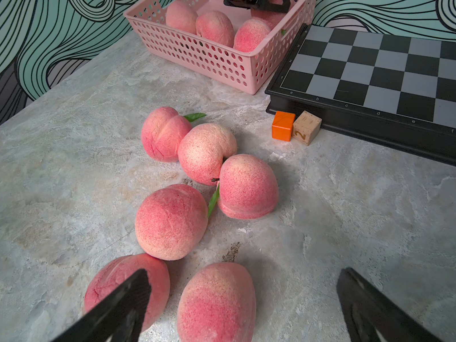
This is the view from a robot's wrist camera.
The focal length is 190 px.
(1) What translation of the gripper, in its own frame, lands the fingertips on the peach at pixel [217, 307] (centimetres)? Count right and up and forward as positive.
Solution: -2.1, -8.7, +3.7
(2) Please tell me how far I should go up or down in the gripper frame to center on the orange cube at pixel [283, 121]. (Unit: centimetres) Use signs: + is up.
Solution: +2.0
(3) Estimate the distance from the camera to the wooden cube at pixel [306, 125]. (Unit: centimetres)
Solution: 27.2
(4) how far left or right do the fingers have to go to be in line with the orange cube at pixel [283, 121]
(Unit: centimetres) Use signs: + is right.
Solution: +6.1
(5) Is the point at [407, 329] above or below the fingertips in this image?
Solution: below
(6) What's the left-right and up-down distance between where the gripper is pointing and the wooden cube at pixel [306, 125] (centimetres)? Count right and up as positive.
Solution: +9.1, +1.8
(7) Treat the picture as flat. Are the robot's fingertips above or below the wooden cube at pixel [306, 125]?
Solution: below
